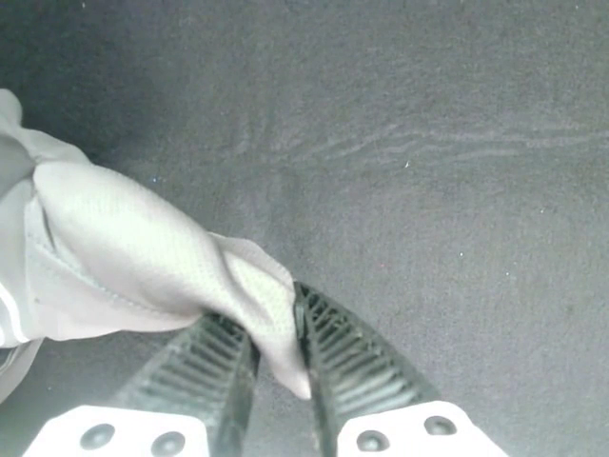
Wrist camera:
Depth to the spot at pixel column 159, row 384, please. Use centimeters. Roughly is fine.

The camera is 9 cm from the spot at pixel column 159, row 384.

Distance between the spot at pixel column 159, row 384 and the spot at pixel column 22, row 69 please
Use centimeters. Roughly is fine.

~21 cm

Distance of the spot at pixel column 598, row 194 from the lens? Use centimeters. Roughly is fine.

25 cm from the camera.

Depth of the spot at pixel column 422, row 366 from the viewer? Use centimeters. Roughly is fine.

Close to 27 cm.

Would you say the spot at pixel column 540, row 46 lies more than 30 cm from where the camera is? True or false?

False.

